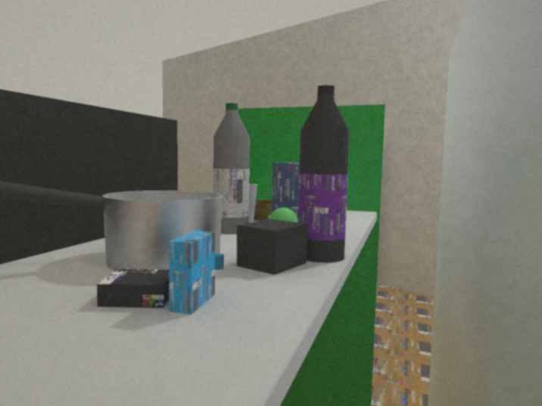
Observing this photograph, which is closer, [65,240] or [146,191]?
[146,191]

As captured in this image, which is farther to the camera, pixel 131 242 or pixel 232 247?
pixel 232 247

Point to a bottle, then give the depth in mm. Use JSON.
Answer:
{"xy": [232, 169], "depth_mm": 949}

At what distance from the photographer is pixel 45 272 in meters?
0.62

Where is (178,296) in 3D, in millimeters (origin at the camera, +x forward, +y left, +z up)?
(470, 107, -109)

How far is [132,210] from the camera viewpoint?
608 mm

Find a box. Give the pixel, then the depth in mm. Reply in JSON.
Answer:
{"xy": [191, 271], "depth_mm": 462}

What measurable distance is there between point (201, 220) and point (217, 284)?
0.11 m

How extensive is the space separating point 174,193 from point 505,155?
1.843 feet

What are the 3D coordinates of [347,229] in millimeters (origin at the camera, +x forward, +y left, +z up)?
(1069, -199, -69)

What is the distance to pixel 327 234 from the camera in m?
0.71

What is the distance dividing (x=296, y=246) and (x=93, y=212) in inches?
32.36

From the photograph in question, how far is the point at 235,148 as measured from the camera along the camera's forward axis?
945mm

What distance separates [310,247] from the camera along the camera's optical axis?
721 mm

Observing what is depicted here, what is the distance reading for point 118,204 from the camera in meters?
0.62

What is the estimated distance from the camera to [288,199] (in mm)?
1014

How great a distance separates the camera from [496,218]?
0.53m

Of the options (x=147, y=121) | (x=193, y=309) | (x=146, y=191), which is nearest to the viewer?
(x=193, y=309)

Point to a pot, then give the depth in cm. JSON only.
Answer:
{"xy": [132, 221], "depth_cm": 61.0}

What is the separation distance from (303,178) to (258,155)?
0.86 m
